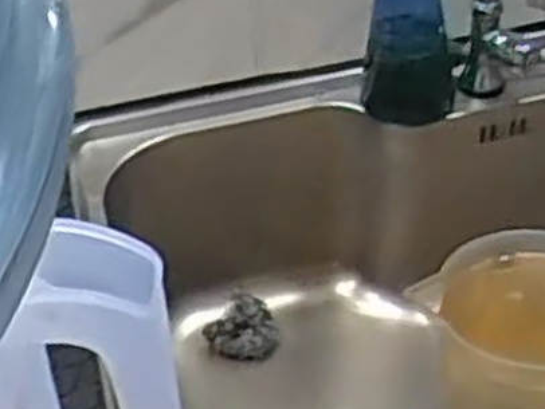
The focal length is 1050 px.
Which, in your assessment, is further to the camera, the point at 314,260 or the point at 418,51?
the point at 314,260

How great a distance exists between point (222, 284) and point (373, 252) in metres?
0.16

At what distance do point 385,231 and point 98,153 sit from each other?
0.991ft

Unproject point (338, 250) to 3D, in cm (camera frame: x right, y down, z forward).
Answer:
(6.6, 4.5, 105.5)

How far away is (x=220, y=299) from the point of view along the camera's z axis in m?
1.02

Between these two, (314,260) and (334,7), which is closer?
(334,7)

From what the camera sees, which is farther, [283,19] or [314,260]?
[314,260]

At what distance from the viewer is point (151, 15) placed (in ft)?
3.00

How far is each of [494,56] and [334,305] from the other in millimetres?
289

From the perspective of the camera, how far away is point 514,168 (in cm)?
103.3

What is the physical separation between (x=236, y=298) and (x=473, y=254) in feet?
0.90

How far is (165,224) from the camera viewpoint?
988mm

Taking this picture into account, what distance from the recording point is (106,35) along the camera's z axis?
910mm

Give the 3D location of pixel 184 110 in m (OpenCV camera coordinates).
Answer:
(-0.079, -0.084, 0.943)

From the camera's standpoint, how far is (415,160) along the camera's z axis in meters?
1.01

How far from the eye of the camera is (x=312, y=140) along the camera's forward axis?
973 mm

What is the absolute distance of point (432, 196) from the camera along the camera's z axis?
1.04 m

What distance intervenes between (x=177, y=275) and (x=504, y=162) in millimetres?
334

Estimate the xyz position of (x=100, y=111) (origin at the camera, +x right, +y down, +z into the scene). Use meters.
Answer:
(-0.153, -0.082, 0.938)

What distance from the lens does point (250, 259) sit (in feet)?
3.39

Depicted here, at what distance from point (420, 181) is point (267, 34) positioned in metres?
0.21
